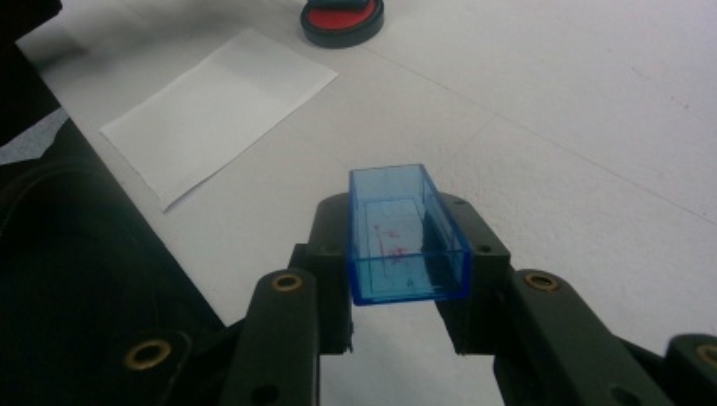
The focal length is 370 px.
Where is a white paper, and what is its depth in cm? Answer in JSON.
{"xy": [180, 136], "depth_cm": 26.1}
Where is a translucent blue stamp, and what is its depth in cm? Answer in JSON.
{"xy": [389, 261], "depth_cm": 7.6}
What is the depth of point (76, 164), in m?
0.257
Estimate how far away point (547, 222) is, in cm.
19.0
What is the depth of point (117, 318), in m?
0.212
